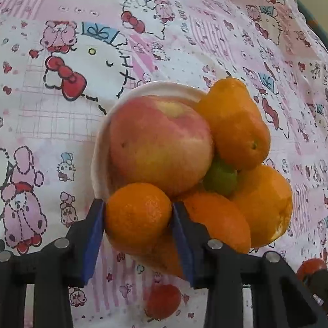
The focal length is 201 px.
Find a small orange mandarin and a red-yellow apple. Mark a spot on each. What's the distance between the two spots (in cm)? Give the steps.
Small orange mandarin: at (137, 216), depth ≈ 10.2 cm
Red-yellow apple: at (160, 141), depth ≈ 12.1 cm
Difference in the image plane ≈ 4.3 cm
Depth difference = 12.1 − 10.2 = 1.9 cm
Distance = √(difference in the image plane² + depth difference²) = √(4.3² + 1.9²) = 4.7 cm
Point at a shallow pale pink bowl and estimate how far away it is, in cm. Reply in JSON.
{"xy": [103, 145], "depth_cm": 15.6}
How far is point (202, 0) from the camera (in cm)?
34.0
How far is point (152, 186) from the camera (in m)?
0.118
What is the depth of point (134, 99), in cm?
14.6
